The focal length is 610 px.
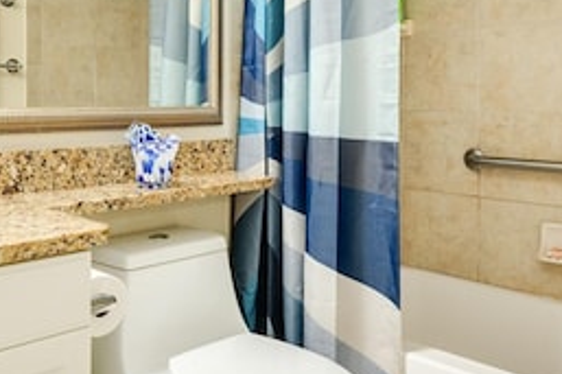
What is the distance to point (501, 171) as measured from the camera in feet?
7.38

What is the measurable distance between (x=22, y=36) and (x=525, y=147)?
65.9 inches

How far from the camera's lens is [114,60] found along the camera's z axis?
1656mm

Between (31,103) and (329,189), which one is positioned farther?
(329,189)

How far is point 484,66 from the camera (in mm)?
2240

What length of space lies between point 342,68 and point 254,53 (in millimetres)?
308

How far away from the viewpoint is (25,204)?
53.1 inches

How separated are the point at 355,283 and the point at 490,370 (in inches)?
15.8

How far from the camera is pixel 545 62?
2111 millimetres

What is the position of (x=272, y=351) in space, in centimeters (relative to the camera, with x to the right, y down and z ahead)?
(-3, 38, 155)

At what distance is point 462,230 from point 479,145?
0.32 m

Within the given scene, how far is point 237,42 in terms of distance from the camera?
1944 mm

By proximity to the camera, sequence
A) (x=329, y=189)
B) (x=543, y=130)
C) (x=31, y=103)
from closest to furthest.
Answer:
(x=31, y=103) < (x=329, y=189) < (x=543, y=130)

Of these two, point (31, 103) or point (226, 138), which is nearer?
point (31, 103)

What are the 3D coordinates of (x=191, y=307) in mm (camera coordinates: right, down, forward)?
(-236, 298, 1610)

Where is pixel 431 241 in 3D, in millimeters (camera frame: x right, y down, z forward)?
(565, 192, 2434)

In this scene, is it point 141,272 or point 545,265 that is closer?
point 141,272

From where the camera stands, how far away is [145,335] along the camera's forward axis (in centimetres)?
150

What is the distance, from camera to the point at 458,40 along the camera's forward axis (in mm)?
2287

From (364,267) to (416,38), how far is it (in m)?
1.04

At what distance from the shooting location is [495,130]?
2.24 metres

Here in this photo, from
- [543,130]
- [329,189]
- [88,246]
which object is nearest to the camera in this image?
[88,246]

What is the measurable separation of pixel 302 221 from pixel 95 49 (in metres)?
0.79
